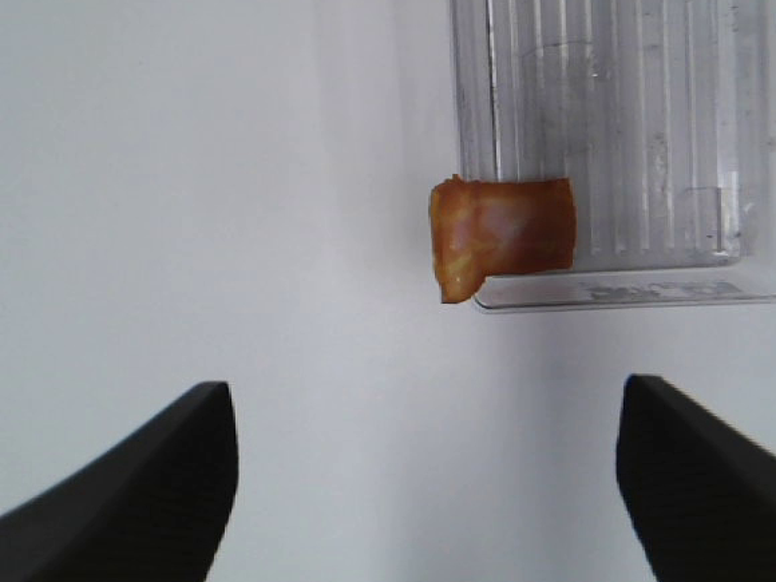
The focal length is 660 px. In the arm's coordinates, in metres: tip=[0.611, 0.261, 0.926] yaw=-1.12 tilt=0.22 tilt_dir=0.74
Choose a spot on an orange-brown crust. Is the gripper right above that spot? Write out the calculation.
Orange-brown crust: pixel (491, 228)
Where the gripper would land: (440, 295)
Error right in the image ≈ 0.022 m
Error up in the image ≈ 0.015 m
Image right, in the arm's axes = (cos(yaw), sin(yaw)) = (cos(-1.12), sin(-1.12)) = (0.436, -0.900)
Image up, in the arm's axes = (-sin(yaw), cos(yaw)) = (0.900, 0.436)
Move = error right × image right + error up × image up = 0.022 × (0.436, -0.900) + 0.015 × (0.900, 0.436) = (0.023, -0.013) m
Target = tip + move = (0.611, 0.261) + (0.023, -0.013) = (0.634, 0.248) m
Distance to move = √(0.023² + (-0.013)²) = 0.026 m
Lined up (within 0.02 m)? 0.026 ≥ 0.02, so no
